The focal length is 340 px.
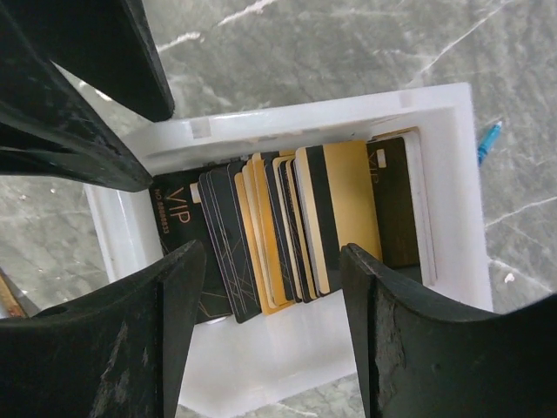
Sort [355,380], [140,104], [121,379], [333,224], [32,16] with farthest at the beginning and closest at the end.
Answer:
1. [355,380]
2. [333,224]
3. [140,104]
4. [32,16]
5. [121,379]

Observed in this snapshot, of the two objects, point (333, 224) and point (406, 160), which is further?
point (333, 224)

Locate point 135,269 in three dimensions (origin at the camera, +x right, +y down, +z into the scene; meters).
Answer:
(-0.069, 0.029, 0.157)

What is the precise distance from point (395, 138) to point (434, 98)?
0.117ft

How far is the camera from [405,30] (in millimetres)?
232

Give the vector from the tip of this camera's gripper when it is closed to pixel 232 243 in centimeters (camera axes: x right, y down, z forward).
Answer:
(-2.6, 0.4, 4.3)

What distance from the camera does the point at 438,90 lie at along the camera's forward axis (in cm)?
15.3

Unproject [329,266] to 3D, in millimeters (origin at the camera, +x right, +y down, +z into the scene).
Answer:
(26, 35, 204)

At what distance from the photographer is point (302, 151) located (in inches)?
7.57

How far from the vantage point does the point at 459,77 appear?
0.246 metres

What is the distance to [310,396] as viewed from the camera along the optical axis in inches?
9.24

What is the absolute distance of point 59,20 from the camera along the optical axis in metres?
0.100

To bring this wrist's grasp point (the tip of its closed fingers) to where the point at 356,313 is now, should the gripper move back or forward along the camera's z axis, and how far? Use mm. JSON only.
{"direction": "back", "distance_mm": 32}

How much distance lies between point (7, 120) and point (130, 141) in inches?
2.52

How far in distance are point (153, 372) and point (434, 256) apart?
152mm

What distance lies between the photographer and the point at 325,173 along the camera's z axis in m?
0.202

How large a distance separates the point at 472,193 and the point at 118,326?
0.158 meters

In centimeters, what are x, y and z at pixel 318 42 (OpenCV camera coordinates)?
(2.2, -10.5, 21.7)

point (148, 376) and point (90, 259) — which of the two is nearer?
point (148, 376)

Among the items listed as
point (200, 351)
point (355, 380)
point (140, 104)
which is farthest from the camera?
point (355, 380)

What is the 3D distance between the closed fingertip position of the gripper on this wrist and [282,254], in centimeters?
5.2

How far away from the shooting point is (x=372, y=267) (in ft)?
0.352

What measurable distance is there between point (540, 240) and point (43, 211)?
35.5 centimetres

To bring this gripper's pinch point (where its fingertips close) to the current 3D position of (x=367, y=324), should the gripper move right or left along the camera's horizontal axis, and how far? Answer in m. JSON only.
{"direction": "right", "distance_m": 0.028}

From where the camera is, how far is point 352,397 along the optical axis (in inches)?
9.59

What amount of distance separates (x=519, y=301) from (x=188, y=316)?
10.85 inches
